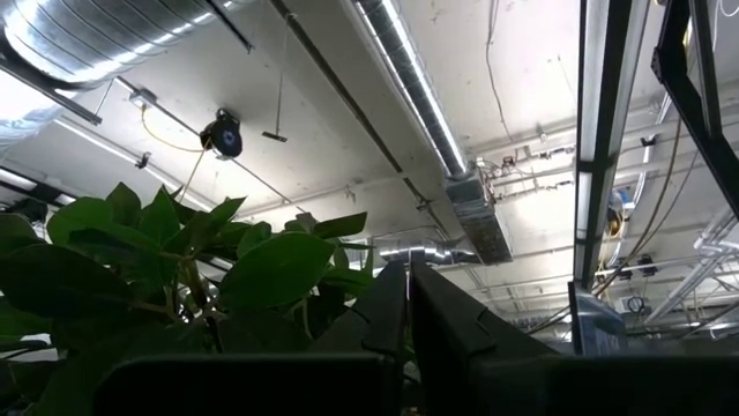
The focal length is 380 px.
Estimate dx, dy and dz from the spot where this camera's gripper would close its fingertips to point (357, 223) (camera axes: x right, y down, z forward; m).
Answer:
(-0.017, -0.014, 0.048)

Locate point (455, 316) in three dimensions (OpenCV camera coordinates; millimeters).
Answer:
(16, 20, 71)

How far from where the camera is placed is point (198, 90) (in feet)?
8.510

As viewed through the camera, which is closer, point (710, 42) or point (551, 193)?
point (710, 42)

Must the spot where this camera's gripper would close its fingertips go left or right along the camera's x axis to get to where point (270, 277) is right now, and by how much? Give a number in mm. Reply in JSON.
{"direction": "left", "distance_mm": 48}

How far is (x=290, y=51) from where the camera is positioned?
90.77 inches

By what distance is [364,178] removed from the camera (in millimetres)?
3375

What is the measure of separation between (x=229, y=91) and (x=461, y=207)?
6.266ft

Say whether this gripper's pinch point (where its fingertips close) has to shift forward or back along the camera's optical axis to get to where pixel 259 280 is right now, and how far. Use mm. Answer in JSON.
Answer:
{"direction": "forward", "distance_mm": 28}

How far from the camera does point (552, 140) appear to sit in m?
2.776

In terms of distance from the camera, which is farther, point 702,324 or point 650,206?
point 702,324

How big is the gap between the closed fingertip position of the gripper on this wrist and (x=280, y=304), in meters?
0.052

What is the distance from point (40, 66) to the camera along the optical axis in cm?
204.8

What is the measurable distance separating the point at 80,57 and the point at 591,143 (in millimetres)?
2691

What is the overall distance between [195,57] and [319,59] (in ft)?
2.592

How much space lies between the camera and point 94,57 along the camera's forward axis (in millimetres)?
1974

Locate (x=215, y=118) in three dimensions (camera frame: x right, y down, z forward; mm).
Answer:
(-1182, -700, 2794)

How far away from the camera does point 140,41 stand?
1865 mm

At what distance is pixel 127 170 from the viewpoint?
3226mm

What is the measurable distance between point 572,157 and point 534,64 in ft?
2.988

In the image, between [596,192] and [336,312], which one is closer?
[336,312]

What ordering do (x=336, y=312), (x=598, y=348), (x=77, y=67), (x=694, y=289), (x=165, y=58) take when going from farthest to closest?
(x=694, y=289), (x=165, y=58), (x=77, y=67), (x=598, y=348), (x=336, y=312)

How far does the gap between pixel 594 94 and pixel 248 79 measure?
203.3cm

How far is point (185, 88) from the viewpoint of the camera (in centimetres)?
257.8

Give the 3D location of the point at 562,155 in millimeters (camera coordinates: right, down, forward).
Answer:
(1455, -432, 2851)

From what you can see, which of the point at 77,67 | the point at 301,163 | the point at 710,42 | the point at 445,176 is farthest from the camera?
the point at 301,163

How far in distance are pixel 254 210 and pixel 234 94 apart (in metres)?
1.546
